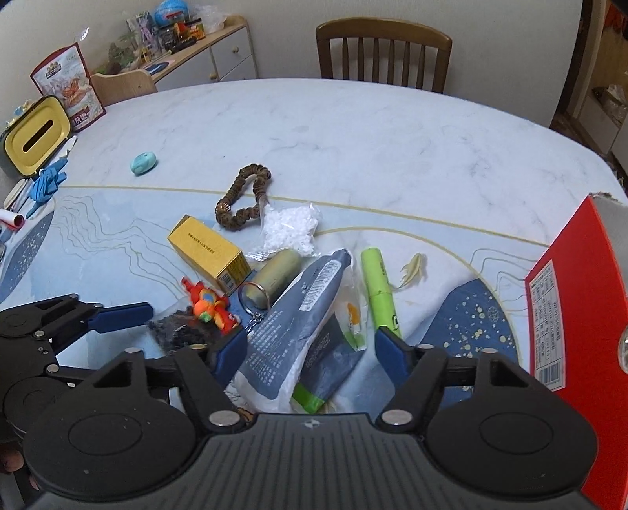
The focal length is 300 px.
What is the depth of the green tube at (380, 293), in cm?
21.6
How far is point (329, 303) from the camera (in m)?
0.149
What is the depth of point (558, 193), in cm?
26.6
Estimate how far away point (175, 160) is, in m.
0.350
